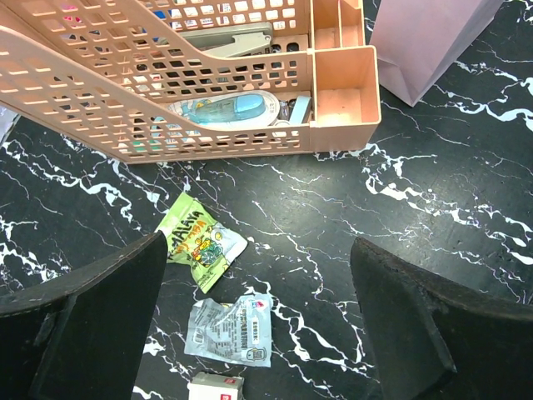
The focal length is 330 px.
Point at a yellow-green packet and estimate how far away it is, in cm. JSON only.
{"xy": [201, 243], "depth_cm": 39.4}
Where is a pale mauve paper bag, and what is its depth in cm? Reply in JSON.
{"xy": [419, 35], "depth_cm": 30.4}
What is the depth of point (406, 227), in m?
0.383
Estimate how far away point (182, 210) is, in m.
0.410
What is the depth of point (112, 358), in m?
0.097
